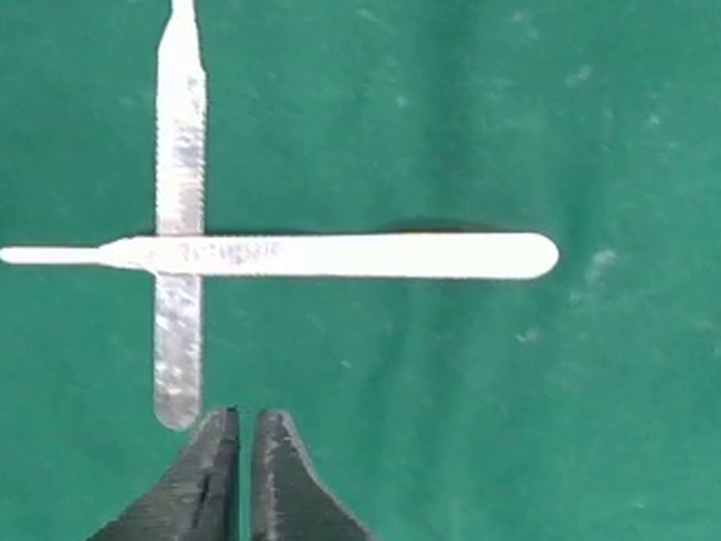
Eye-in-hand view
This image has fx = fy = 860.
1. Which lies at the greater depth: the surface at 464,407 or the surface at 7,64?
The surface at 464,407.
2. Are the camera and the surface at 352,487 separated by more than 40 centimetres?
No.
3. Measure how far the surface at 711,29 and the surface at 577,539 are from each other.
14.6 centimetres.
